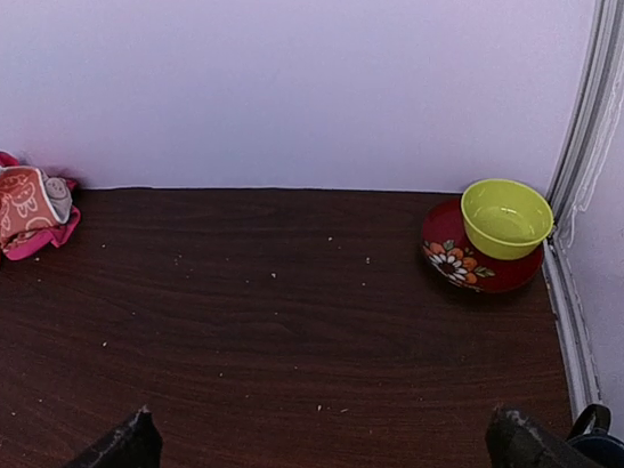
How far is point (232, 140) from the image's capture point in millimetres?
526

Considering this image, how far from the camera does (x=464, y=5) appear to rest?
340 mm

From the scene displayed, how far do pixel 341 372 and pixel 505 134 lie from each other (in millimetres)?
350

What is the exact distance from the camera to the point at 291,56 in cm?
42.4

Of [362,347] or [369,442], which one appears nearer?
[369,442]

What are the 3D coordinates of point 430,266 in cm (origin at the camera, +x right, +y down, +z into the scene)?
(13.8, 3.8, 43.7)

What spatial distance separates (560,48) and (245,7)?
0.365m

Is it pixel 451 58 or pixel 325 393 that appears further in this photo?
pixel 451 58

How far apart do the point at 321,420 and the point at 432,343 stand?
0.136 m

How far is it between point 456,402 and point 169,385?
287 mm

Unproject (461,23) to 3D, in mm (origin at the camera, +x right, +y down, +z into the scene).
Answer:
(161, -228, 356)

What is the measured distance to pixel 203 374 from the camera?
37.2 cm

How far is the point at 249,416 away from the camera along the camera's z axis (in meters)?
0.337

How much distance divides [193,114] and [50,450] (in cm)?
46.2

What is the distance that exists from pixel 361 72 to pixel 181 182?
1.105 feet

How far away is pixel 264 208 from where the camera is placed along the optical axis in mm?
543

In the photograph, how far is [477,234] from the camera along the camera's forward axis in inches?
15.52

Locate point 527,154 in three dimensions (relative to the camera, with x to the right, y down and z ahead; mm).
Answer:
(285, -105, 451)

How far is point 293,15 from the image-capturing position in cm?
38.7

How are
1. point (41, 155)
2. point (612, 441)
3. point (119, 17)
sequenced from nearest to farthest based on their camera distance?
1. point (612, 441)
2. point (119, 17)
3. point (41, 155)

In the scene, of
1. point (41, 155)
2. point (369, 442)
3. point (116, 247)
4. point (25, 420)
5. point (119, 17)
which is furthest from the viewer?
point (41, 155)

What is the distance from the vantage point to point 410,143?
0.480 metres

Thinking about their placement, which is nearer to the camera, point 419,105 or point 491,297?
point 491,297
